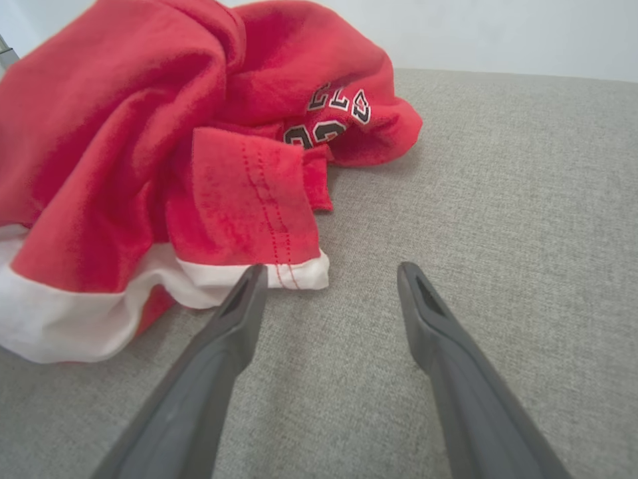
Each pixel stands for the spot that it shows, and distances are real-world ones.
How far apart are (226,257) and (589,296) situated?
5.39 inches

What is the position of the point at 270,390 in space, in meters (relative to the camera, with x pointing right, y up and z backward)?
(-0.018, -0.057, -0.119)

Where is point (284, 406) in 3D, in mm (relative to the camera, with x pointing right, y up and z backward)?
(-13, -60, -114)

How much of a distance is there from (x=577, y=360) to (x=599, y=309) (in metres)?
0.024

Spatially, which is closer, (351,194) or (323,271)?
(323,271)

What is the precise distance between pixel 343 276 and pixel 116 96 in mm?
107

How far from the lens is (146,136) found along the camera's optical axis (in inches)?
4.75

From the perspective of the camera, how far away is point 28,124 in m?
0.121

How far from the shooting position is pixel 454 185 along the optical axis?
6.60 inches

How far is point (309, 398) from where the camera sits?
0.371ft

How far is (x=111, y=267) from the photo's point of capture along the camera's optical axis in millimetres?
117

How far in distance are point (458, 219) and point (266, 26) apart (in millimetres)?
120

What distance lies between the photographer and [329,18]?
0.499 feet

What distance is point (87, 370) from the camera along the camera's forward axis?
0.148m

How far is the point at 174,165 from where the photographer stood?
0.124m

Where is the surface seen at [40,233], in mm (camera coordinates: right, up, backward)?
(-86, 2, -104)

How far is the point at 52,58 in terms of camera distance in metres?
0.122

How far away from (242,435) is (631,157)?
230 mm

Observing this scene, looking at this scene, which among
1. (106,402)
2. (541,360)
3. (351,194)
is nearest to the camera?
(541,360)

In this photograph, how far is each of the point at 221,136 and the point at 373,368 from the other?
0.098 m

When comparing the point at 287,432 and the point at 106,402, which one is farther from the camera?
the point at 106,402

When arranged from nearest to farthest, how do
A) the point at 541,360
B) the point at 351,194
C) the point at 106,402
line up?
the point at 541,360, the point at 106,402, the point at 351,194
